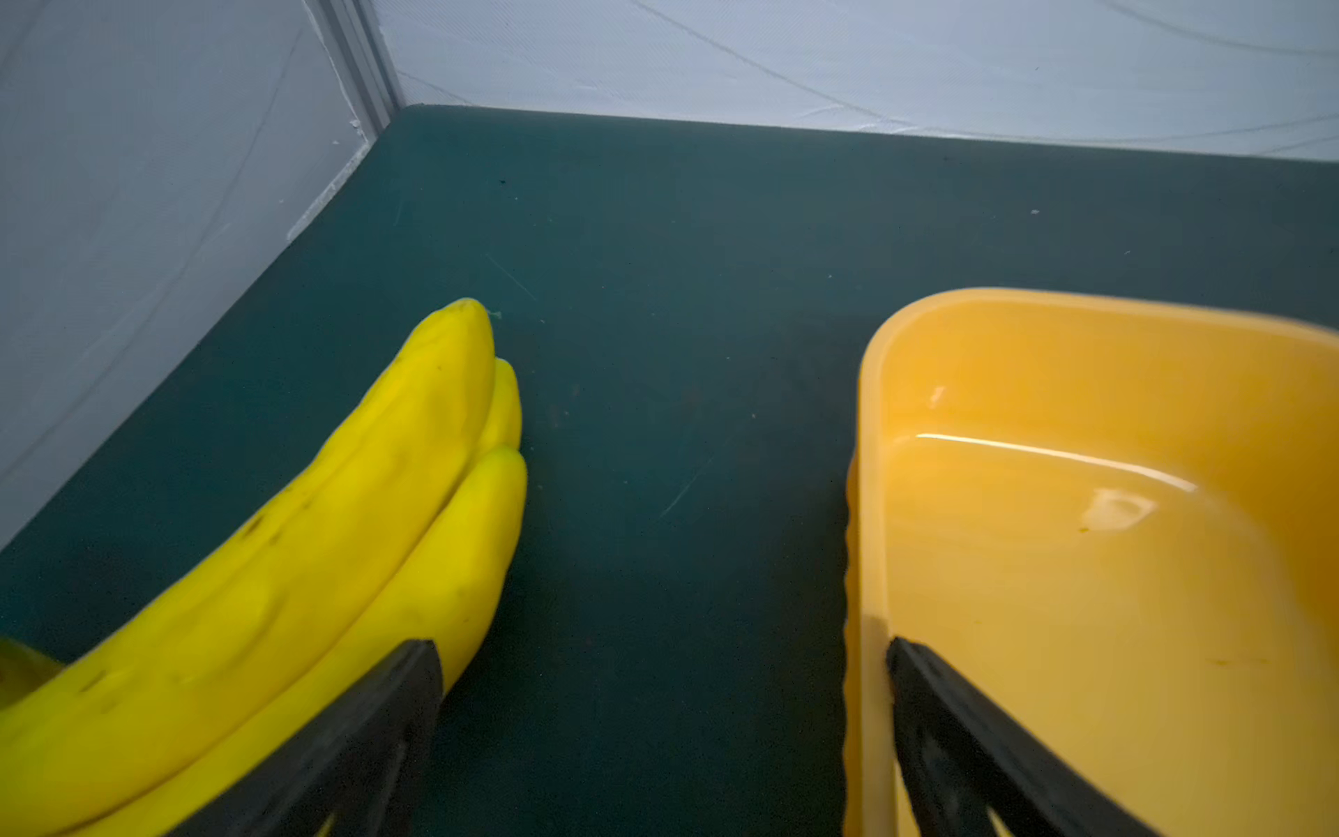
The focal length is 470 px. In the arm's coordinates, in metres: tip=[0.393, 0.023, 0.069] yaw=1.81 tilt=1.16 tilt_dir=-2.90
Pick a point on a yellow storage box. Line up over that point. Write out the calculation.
Yellow storage box: pixel (1086, 579)
Where the gripper would land: (665, 723)
Offset right in the picture ≈ 0.145 m
Offset up in the picture ≈ 0.038 m
Picture right, in the arm's axes = (cos(yaw), sin(yaw)) = (cos(1.81), sin(1.81)) = (-0.237, 0.972)
Picture up, in the arm's axes = (-sin(yaw), cos(yaw)) = (-0.972, -0.237)
Move = offset right × picture right + offset up × picture up = 0.145 × (-0.237, 0.972) + 0.038 × (-0.972, -0.237) = (-0.071, 0.132) m
Goal = tip + move = (0.393, 0.023) + (-0.071, 0.132) = (0.322, 0.155) m
Distance to move = √((-0.071)² + 0.132²) = 0.150 m
Lined up before moving (within 0.02 m)? 0.150 ≥ 0.02, so no
